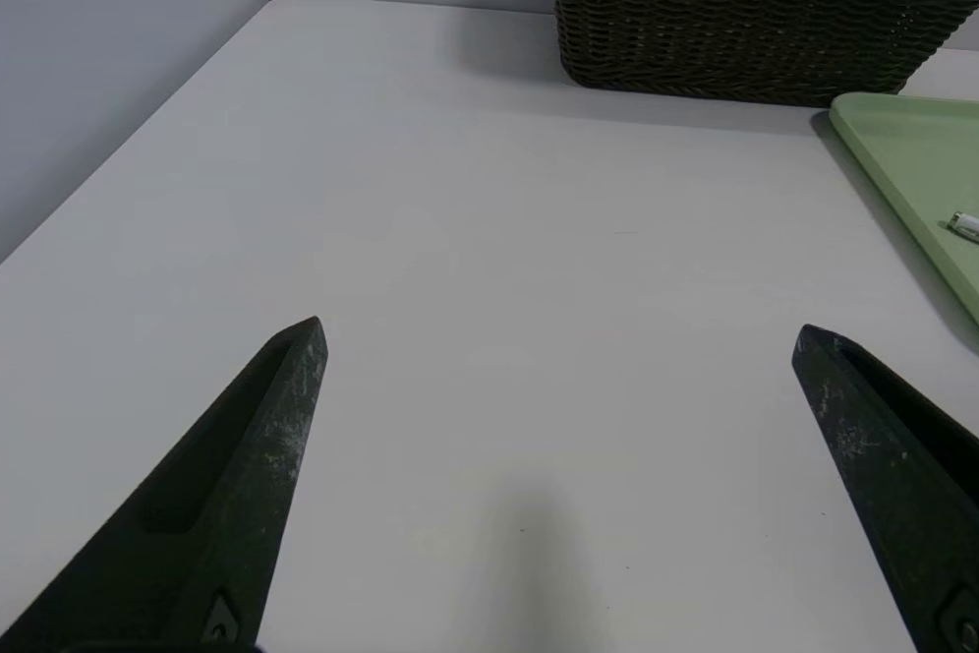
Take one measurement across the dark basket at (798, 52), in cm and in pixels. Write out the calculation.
True span ≈ 23.6 cm
Opposite edges: (561, 53), (932, 53)
Apparent span = 932 − 561 = 371 px
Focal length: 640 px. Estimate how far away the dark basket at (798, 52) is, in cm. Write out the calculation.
Distance from the camera = focal length × true span / apparent span = 640 × 23.6 / 371 = 40.7 cm
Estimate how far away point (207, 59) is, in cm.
43.1
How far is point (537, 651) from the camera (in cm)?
16.8
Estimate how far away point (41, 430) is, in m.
0.208
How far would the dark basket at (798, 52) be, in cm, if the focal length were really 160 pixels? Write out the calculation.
Distance from the camera = focal length × true span / apparent span = 160 × 23.6 / 371 = 10.2 cm
